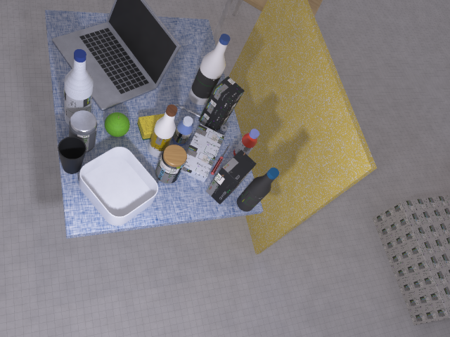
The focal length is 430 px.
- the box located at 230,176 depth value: 1.23 m
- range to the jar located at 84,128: 1.20 m
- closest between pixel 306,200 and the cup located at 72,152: the cup located at 72,152
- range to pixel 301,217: 1.61 m
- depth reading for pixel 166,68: 1.42 m
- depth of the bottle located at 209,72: 1.37 m
